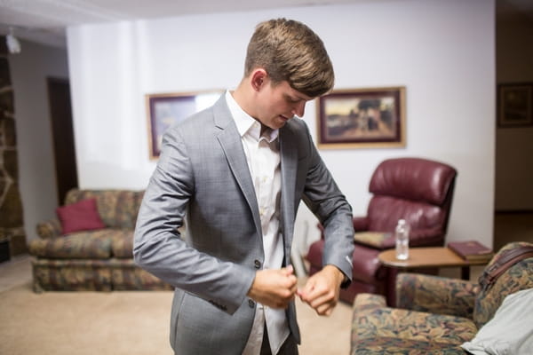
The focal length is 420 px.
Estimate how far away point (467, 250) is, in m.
2.69
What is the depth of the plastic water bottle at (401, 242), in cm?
295.1
